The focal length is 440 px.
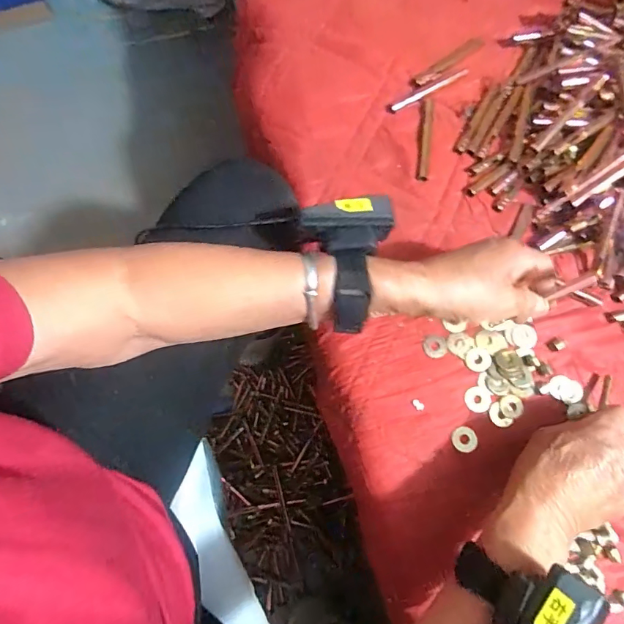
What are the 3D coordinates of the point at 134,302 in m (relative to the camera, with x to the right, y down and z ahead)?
(-0.109, -0.005, 0.280)

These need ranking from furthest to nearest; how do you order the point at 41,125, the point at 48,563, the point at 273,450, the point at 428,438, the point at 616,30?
the point at 41,125
the point at 273,450
the point at 616,30
the point at 428,438
the point at 48,563

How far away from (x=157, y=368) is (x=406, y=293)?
25.8cm

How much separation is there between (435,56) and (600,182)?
209 millimetres

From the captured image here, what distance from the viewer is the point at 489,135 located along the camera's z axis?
0.43 meters

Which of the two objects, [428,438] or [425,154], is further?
[425,154]

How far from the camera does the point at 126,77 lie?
104.4 centimetres

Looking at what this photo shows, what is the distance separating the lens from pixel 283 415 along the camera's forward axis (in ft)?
2.43

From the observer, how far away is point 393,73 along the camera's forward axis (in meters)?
0.46

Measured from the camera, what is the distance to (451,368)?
0.39 metres

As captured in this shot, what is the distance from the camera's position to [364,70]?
456mm

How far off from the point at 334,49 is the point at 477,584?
1.640 ft

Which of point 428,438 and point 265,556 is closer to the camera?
point 428,438

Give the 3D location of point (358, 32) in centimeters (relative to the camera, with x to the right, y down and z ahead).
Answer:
(5.1, -29.4, 47.2)

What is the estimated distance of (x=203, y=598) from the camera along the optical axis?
46.6 centimetres

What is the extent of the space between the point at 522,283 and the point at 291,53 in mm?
333

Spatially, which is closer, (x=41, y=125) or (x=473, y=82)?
(x=473, y=82)

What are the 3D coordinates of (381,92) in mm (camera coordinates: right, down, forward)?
(73, -223, 453)

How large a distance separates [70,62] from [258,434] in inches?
36.61

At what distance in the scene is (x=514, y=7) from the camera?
470mm

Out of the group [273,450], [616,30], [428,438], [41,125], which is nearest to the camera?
[428,438]

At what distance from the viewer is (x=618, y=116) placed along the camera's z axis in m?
0.41

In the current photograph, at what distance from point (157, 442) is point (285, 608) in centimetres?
43.8
